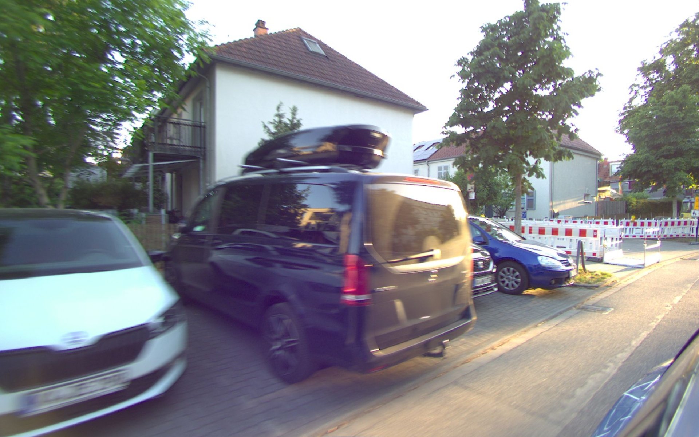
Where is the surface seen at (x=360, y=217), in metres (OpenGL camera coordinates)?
(0.12, -0.03, -2.75)

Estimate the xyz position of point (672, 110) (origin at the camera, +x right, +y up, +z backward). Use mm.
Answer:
(17635, 5369, -19424)

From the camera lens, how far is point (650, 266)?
10.4 m

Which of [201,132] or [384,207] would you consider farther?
[201,132]

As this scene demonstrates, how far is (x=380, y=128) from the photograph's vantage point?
3756 millimetres

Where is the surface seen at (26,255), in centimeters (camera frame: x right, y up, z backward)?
(-340, -42, -386)

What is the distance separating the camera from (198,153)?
1193cm

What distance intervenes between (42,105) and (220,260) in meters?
8.84

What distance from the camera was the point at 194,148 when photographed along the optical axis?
38.7ft

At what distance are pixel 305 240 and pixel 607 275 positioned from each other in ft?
28.3

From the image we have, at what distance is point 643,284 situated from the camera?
7865mm

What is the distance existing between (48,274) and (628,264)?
13.5 metres

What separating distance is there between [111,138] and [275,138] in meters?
9.86

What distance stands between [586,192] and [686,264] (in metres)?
20.0

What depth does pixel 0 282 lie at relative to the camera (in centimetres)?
259

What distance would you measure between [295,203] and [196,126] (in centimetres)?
994

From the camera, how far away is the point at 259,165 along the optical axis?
4.57 metres

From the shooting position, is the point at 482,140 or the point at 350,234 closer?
the point at 350,234

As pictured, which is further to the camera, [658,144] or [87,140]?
[658,144]

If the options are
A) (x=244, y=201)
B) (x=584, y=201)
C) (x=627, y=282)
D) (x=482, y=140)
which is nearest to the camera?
(x=244, y=201)

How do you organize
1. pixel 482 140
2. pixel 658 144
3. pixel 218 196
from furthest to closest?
1. pixel 658 144
2. pixel 482 140
3. pixel 218 196

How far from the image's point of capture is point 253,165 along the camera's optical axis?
178 inches

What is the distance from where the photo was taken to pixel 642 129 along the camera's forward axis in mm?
21346
